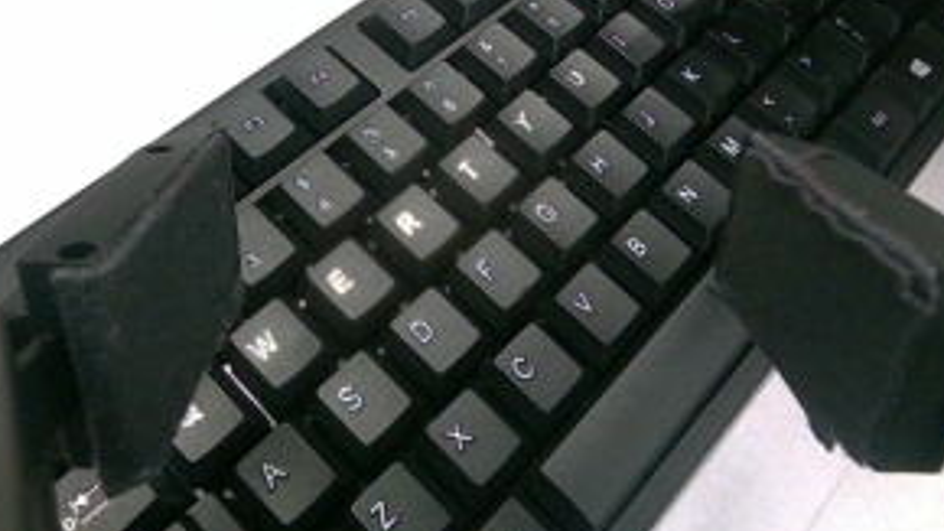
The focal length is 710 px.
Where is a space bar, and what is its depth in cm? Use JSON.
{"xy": [597, 467], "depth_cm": 13.1}
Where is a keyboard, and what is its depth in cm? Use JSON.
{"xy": [476, 386], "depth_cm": 13.5}
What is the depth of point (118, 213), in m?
0.08
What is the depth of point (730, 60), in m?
0.18
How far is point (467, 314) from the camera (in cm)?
14.1
